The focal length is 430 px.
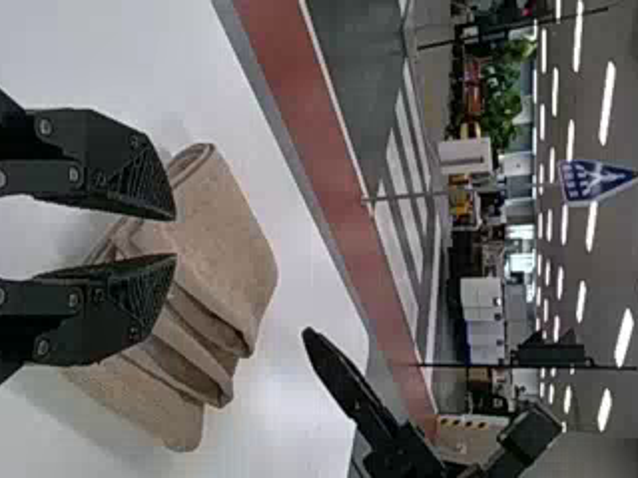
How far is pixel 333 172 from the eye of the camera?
124.82 inches

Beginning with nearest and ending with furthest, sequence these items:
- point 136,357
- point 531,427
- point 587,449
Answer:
point 136,357
point 531,427
point 587,449

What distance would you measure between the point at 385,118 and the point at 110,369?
4.786m

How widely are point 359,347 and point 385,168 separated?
3929 mm

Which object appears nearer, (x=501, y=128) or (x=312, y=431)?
(x=312, y=431)

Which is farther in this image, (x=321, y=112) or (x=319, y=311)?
(x=321, y=112)

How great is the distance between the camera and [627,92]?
5212 millimetres

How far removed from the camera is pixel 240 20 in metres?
2.089

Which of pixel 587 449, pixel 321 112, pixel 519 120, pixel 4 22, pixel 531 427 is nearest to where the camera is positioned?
pixel 4 22

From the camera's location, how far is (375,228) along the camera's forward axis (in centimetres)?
412.3

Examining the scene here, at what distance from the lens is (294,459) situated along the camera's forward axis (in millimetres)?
602

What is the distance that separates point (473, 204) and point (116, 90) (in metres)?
9.077

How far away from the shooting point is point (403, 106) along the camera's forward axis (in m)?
5.757

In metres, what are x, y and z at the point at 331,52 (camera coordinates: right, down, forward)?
(0.101, -1.439, 3.315)

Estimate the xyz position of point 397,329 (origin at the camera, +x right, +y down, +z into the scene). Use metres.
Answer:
(0.860, 0.989, 4.715)

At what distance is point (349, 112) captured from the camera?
360.6 cm

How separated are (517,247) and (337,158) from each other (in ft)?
22.166

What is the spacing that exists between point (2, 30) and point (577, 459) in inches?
280.73

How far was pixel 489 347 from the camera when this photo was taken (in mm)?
8825

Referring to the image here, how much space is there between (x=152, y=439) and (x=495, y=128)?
955.6cm

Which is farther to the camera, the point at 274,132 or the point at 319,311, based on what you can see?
the point at 274,132

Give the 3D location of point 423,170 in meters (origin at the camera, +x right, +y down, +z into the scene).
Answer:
(1.658, -1.092, 6.827)

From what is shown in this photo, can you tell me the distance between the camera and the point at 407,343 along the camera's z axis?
5068 millimetres
